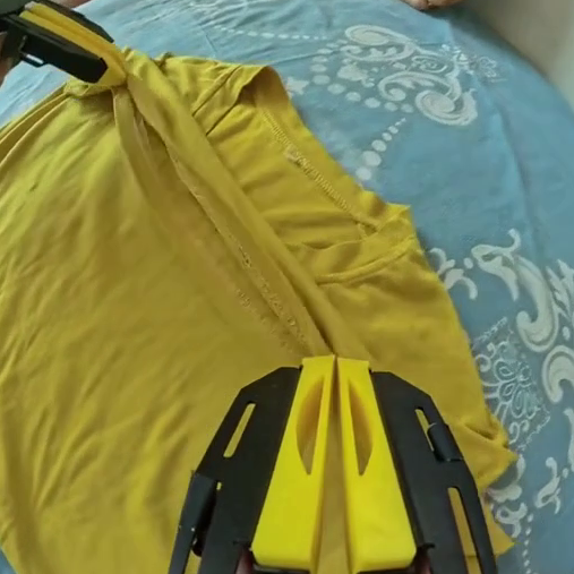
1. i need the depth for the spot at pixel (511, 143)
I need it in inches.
13.0 inches
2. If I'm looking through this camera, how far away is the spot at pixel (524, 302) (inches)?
9.9 inches
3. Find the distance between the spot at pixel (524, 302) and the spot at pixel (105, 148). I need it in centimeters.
43.5 centimeters
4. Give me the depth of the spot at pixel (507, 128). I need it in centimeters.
34.1 centimeters
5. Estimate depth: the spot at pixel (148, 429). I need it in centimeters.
19.8 centimeters
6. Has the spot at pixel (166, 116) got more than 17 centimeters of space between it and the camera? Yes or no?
Yes
